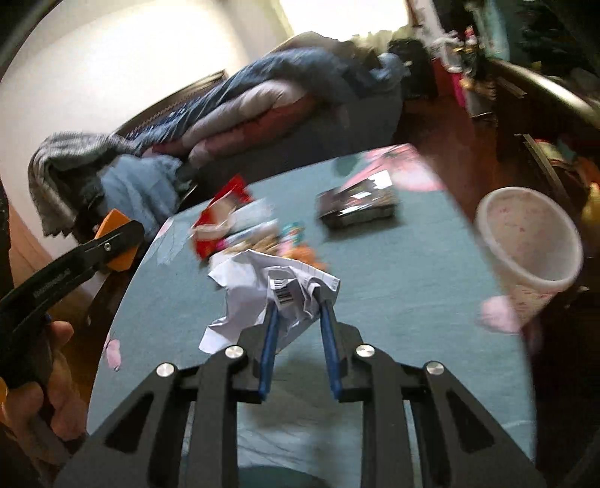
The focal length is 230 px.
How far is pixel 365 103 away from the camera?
0.765 meters

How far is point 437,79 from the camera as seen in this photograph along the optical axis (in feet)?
5.403

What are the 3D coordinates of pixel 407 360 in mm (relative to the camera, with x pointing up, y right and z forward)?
(-82, 78, 143)

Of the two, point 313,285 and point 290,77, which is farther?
point 290,77

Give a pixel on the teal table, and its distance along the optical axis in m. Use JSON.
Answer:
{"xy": [394, 300], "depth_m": 0.180}

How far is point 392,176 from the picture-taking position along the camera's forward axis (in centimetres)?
29.8

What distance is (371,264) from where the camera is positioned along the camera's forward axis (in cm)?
21.5

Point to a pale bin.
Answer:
[525,240]

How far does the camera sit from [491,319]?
129 millimetres

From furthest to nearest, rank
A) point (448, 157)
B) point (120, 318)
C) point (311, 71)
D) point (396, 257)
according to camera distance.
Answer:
point (448, 157) → point (311, 71) → point (120, 318) → point (396, 257)

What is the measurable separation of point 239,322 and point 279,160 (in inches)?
22.82

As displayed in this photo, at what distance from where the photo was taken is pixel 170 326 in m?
0.257

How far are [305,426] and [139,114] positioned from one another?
2608mm

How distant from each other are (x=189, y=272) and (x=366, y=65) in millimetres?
994

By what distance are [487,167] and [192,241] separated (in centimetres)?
144.6

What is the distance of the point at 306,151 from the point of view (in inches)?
23.18

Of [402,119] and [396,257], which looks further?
[402,119]

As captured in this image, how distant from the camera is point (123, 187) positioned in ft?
1.940

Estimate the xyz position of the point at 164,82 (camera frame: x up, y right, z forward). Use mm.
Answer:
(1839, -1505, 1702)
